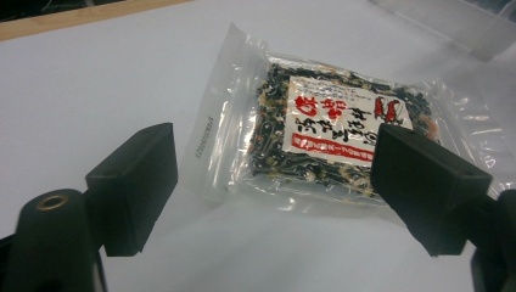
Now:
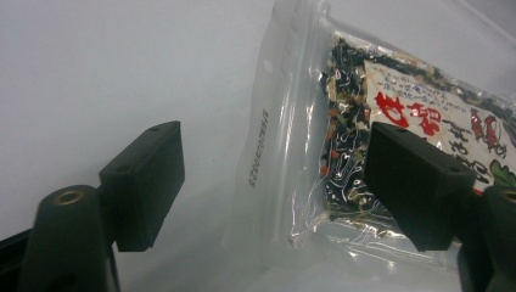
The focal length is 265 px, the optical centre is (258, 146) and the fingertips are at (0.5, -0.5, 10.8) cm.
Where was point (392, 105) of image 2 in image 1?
[307, 102]
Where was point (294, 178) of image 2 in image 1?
[229, 154]
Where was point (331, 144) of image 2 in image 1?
[257, 132]
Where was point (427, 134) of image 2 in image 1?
[331, 118]
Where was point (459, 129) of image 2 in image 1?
[360, 112]
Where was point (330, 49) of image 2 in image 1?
[266, 72]
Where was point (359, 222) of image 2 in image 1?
[272, 175]
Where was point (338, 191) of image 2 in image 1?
[257, 158]
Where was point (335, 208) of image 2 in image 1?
[255, 168]
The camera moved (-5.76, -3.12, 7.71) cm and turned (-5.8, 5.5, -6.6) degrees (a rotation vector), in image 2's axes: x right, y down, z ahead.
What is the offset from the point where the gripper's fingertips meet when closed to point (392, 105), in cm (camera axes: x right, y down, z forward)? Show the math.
Match in image 1: (307, 102)
Lens distortion: small
Without the rotation = (307, 102) rotated by (5.8, -5.5, 6.6) degrees = (288, 79)
Parallax in x = 288 − 392 = -104 px
Pixels from centre = 288 − 258 = 30 px
Depth = (focal length × move right − pixels from centre × move ahead) ÷ parallax = (265 × (-5.76) − 30 × 7.71) ÷ (-104) = (-1526.4 − 231.3) ÷ (-104) = -1757.7 ÷ (-104) = 16.9 cm
Right of the camera = (x − centre x) × depth ÷ focal length = (392 − 258) × 16.9 ÷ 265 = 8.5 cm
Down from the camera = (y − centre y) × depth ÷ focal length = (105 − 146) × 16.9 ÷ 265 = -2.6 cm
Offset = (right, down, depth) − fingertips = (8.5, -2.6, 16.9) − (0.5, -0.5, 10.8) = (8.0, -2.1, 6.1) cm
Between the fingers? no
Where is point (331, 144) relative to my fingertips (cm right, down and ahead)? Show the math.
Match in image 1: (257, 132)
Lens distortion: small
Without the rotation = (257, 132) rotated by (5.8, -5.5, 6.6) degrees = (235, 103)
Parallax in x = 235 − 331 = -96 px
Pixels from centre = 235 − 258 = -23 px
Depth = (focal length × move right − pixels from centre × move ahead) ÷ parallax = (265 × (-5.76) − (-23) × 7.71) ÷ (-96) = (-1526.4 − (-177.33)) ÷ (-96) = -1349.07 ÷ (-96) = 14.1 cm
Right of the camera = (x − centre x) × depth ÷ focal length = (331 − 258) × 14.1 ÷ 265 = 3.9 cm
Down from the camera = (y − centre y) × depth ÷ focal length = (144 − 146) × 14.1 ÷ 265 = -0.1 cm
Offset = (right, down, depth) − fingertips = (3.9, -0.1, 14.1) − (0.5, -0.5, 10.8) = (3.4, 0.4, 3.3) cm
Between the fingers? no
